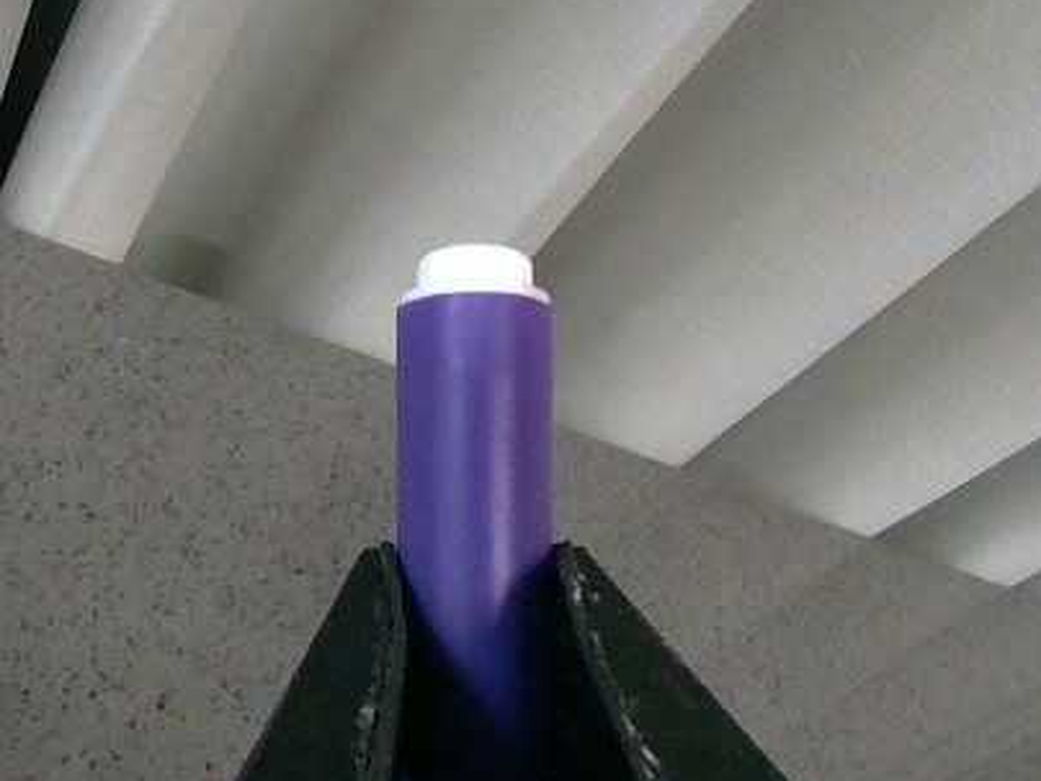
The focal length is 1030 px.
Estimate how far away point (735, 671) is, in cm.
37.8
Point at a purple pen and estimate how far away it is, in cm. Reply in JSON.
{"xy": [477, 326], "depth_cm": 9.5}
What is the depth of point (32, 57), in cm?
31.4
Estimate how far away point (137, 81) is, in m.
0.289
